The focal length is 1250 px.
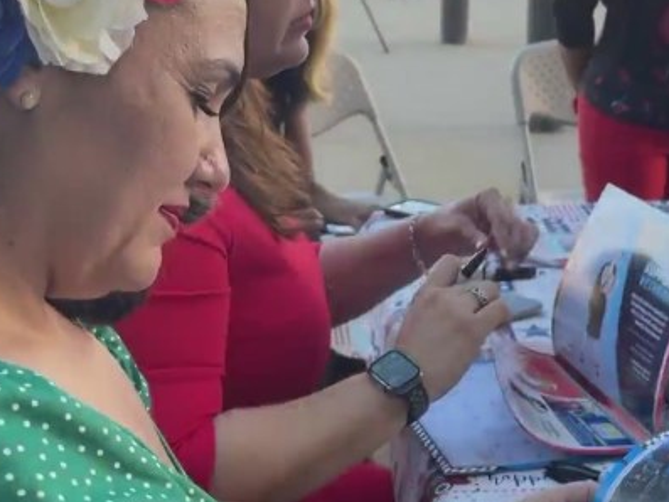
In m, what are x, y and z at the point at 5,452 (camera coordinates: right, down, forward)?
(-0.20, 0.12, 0.79)

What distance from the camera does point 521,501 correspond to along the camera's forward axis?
133 cm

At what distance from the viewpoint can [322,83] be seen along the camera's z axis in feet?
10.3

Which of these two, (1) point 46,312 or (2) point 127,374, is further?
(2) point 127,374

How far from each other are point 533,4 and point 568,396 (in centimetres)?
538

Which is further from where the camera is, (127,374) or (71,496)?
(127,374)

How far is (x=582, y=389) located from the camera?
67.2 inches

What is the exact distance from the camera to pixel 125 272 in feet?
3.27

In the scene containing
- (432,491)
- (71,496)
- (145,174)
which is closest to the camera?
(71,496)

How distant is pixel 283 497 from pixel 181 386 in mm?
206

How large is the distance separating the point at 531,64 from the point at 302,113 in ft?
3.41

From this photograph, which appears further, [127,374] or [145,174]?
[127,374]

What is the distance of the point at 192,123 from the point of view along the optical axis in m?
0.97

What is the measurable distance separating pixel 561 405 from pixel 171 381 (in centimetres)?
56

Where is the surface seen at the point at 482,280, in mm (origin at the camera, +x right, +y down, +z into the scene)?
(211, 42, 1763)

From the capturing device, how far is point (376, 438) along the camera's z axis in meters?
1.52

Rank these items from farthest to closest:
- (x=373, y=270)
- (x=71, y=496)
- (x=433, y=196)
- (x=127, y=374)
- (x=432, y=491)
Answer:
(x=433, y=196) → (x=373, y=270) → (x=432, y=491) → (x=127, y=374) → (x=71, y=496)

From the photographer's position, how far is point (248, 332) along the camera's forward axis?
164 cm

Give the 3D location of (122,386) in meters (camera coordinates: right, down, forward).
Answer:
(-0.19, 0.13, 1.16)

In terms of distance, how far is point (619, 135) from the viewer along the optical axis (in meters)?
3.14

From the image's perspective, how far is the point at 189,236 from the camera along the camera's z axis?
1.43m

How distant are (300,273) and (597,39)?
221 centimetres

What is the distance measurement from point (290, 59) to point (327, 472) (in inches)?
22.8
